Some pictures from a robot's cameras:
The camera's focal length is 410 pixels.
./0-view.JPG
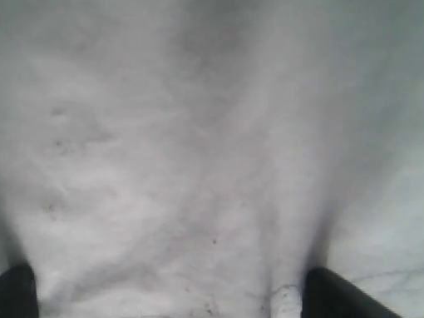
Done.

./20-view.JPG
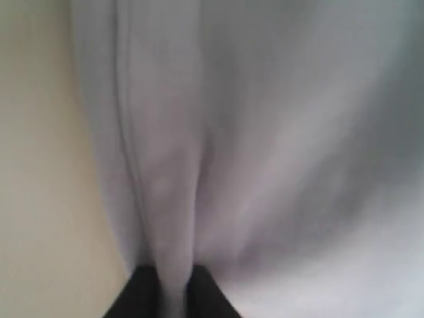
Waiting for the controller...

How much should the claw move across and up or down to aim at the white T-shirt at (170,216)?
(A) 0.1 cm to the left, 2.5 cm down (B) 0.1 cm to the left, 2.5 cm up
(B) 0.1 cm to the left, 2.5 cm up
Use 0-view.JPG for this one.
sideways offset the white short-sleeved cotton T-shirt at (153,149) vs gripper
0.5 cm to the left.
